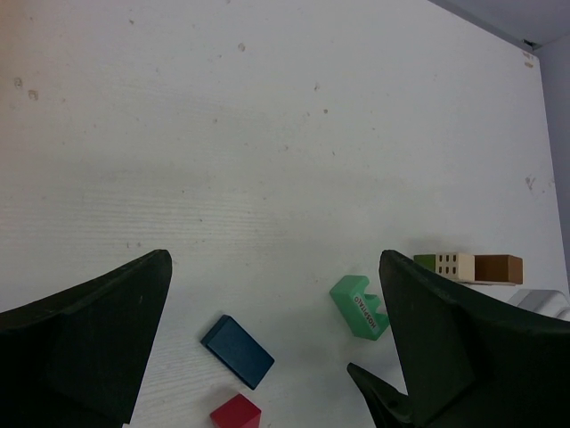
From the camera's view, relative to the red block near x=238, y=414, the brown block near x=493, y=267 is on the right.
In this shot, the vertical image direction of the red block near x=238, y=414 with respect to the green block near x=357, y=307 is down.
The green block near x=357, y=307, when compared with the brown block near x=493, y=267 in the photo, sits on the left.
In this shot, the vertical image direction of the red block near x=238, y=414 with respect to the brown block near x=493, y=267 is down.
